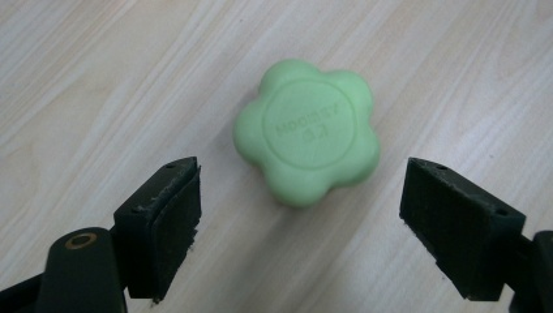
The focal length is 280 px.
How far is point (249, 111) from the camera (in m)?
0.123
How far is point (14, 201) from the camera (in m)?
0.154
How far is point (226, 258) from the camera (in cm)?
14.5
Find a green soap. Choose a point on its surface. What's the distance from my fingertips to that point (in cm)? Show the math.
Where the fingertips would meet: pixel (300, 175), depth ≈ 11.4 cm
Green soap: pixel (304, 133), depth ≈ 11.7 cm
Ahead = object depth - fingertip depth = 11.7 - 11.4 = 0.3 cm
Right of the fingertips ≈ 0.2 cm
Down from the fingertips ≈ -1.7 cm
Straight-line distance = √(ahead² + right² + down²) = √(0.3² + 0.2² + (-1.7)²) = 1.7 cm
